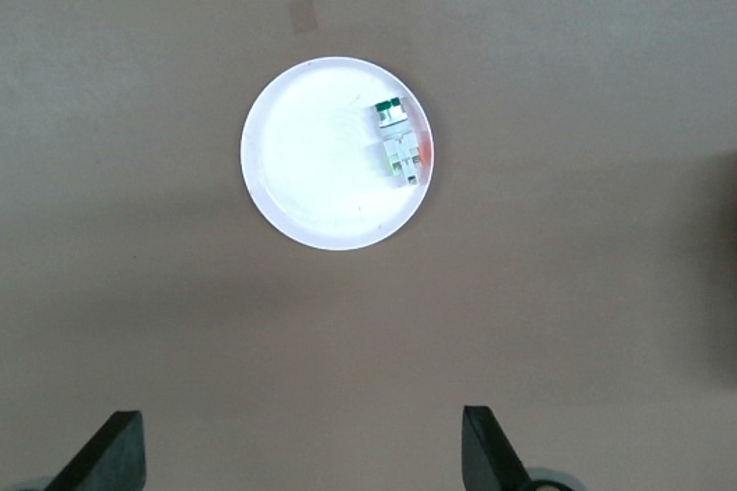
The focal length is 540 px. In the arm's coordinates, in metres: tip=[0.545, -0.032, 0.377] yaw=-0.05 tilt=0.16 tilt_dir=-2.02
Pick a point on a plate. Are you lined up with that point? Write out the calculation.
Plate: pixel (319, 178)
Where the gripper would land: (353, 189)
Error right in the image ≈ -0.035 m
Error up in the image ≈ 0.011 m
Image right, in the arm's axes = (cos(yaw), sin(yaw)) = (cos(-0.05), sin(-0.05)) = (0.999, -0.050)
Image up, in the arm's axes = (-sin(yaw), cos(yaw)) = (0.050, 0.999)
Move = error right · image right + error up · image up = -0.035 · (0.999, -0.050) + 0.011 · (0.050, 0.999) = (-0.034, 0.013) m
Goal = tip + move = (0.545, -0.032) + (-0.034, 0.013) = (0.511, -0.019) m
Length of the move = √((-0.034)² + 0.013²) = 0.036 m
Lined up (within 0.02 m)? 0.036 ≥ 0.02, so no
